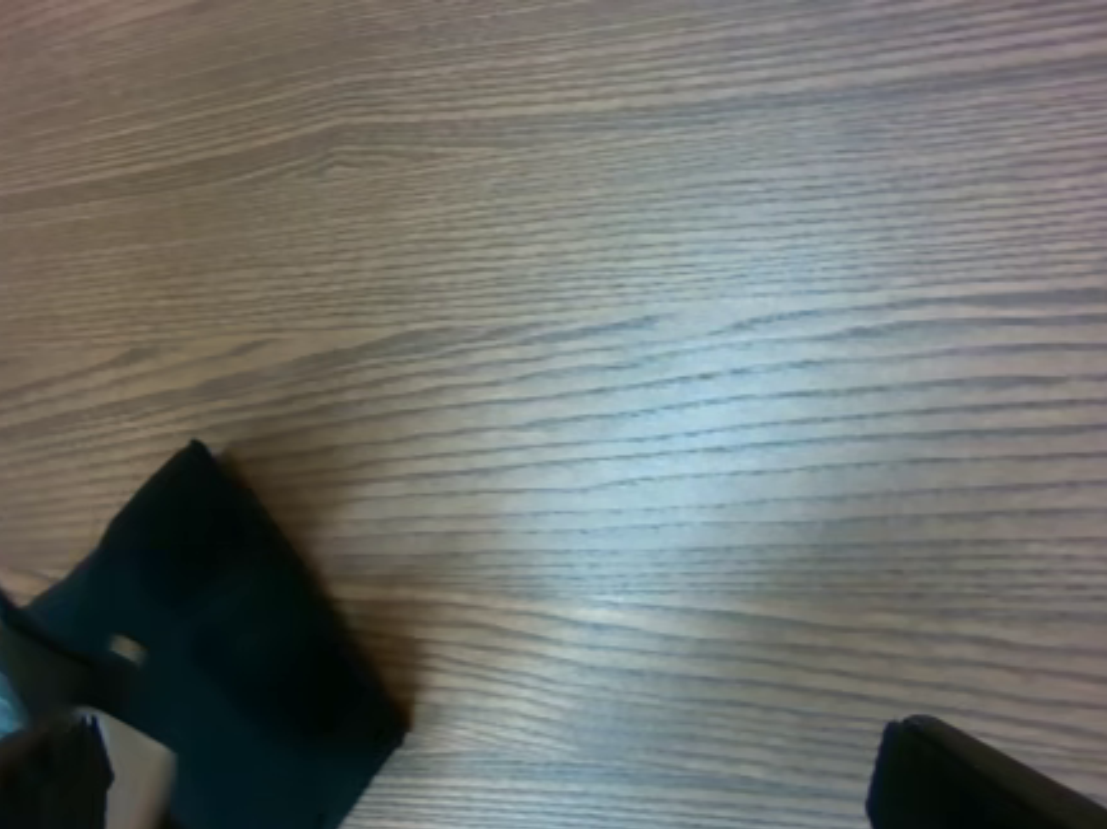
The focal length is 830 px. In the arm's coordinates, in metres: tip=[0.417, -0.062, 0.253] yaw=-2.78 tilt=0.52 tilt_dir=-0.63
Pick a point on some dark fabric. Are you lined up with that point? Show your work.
Dark fabric: at (255, 690)
Going straight down, the gripper lands at: (683, 540)
Error right in the picture: about -0.190 m
Error up in the picture: about -0.073 m
Picture right, in the arm's axes = (cos(yaw), sin(yaw)) = (cos(-2.78), sin(-2.78)) = (-0.935, -0.354)
Picture up, in the arm's axes = (-sin(yaw), cos(yaw)) = (0.354, -0.935)
Move = error right * picture right + error up * picture up = -0.190 * (-0.935, -0.354) + (-0.073) * (0.354, -0.935) = (0.152, 0.136) m
Target = tip + move = (0.417, -0.062) + (0.152, 0.136) = (0.569, 0.074) m
Length of the move = sqrt(0.152^2 + 0.136^2) = 0.204 m
Lined up (within 0.02 m)? 0.204 >= 0.02, so no
